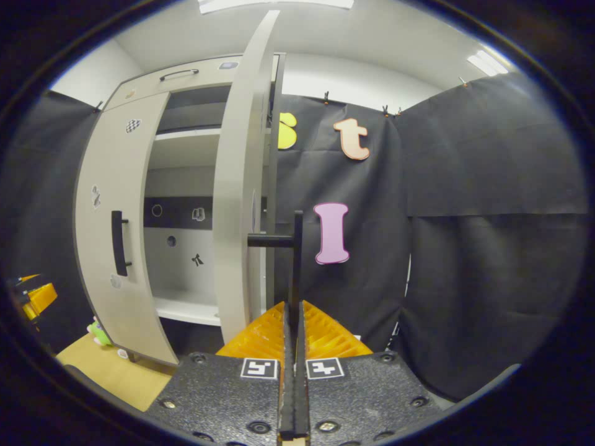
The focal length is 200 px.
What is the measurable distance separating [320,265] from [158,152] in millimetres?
847

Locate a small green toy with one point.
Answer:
[99,332]

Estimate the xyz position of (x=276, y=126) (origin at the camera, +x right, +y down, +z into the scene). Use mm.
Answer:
(-38, -207, 331)

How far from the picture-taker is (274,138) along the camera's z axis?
331 mm

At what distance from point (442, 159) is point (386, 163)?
1.079ft

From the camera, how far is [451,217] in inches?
27.42

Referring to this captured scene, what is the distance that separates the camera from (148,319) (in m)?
0.31

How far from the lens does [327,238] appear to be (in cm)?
92.7

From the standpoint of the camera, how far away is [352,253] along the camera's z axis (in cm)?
94.9

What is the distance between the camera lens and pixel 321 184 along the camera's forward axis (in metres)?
0.94

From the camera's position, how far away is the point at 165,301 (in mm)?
451

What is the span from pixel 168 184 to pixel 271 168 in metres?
0.50

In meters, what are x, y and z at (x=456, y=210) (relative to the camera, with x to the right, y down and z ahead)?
(0.700, -0.066, 0.667)

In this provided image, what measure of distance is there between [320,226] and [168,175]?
0.70m

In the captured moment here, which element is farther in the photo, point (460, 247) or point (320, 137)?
point (320, 137)

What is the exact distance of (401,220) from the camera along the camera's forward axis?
3.154 ft

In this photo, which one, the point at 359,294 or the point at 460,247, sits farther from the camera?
the point at 359,294

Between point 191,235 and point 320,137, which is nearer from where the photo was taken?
point 191,235
